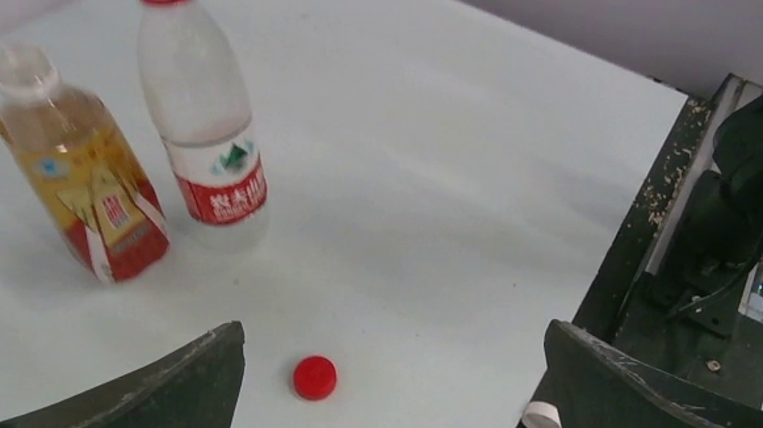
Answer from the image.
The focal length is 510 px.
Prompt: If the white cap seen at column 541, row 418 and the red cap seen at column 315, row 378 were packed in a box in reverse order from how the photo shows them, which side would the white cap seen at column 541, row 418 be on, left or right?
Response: Left.

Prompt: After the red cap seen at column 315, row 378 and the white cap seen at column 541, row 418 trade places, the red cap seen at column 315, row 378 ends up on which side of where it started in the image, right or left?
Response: Right.

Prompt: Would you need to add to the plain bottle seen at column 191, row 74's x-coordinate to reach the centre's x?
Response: Yes.

